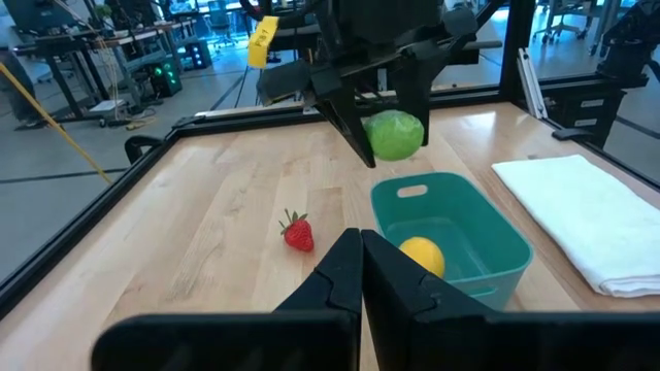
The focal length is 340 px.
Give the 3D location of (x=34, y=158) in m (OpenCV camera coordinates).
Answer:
(-2.893, -0.297, 3.204)

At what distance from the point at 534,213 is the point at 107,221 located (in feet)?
1.82

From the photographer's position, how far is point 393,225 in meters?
0.38

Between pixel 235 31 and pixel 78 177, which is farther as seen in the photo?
pixel 235 31

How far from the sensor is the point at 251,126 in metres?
0.74

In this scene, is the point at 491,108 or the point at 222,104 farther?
the point at 222,104

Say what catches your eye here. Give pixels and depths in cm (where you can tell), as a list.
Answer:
- green ball [395,134]: 26.4 cm
- tub [485,232]: 31.1 cm
- lemon [422,256]

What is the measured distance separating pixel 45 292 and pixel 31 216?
2.55 m

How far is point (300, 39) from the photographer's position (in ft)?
3.63

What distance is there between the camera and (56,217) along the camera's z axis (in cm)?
218.7

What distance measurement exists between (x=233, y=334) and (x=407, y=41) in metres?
0.28

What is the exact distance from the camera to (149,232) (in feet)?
1.44

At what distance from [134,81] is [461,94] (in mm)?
4475

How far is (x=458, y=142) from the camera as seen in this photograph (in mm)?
564

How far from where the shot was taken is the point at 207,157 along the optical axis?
63.1 centimetres

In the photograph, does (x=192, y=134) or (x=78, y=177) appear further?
(x=78, y=177)

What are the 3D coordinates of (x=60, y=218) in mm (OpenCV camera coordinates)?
(-1787, 198, 2166)

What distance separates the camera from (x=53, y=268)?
1.282 ft
